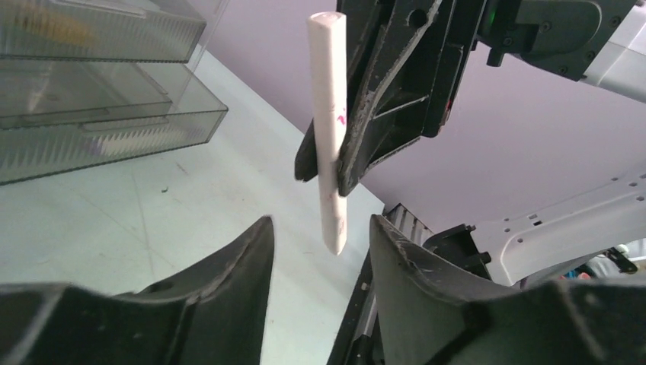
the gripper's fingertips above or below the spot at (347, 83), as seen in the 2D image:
Below.
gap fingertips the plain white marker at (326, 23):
3.3 in.
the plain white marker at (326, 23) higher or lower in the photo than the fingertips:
Higher.
